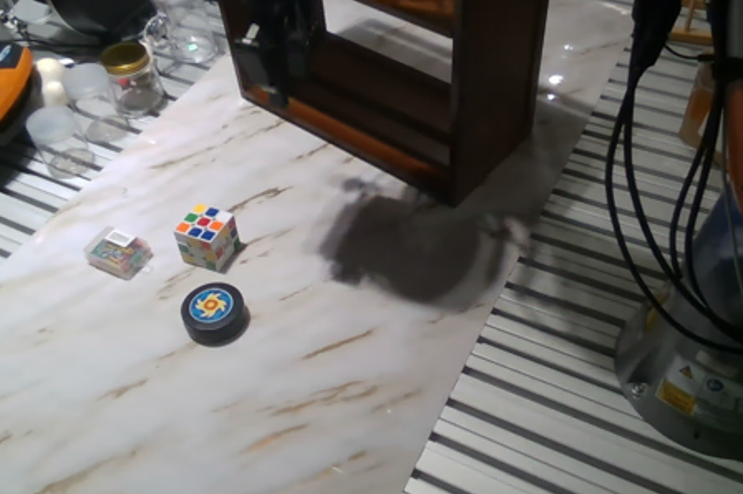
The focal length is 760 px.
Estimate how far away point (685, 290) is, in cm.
70.0
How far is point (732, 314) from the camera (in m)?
0.67
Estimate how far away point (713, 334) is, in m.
0.69
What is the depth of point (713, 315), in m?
0.68
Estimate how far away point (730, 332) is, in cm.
67.1
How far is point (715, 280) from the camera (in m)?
0.68
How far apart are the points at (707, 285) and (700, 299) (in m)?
0.01
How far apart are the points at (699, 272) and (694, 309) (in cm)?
3.4
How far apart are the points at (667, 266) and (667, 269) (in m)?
0.004
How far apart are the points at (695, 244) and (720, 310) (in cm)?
6.6
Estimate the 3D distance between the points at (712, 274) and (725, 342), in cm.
6.2
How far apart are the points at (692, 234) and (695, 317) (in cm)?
7.7
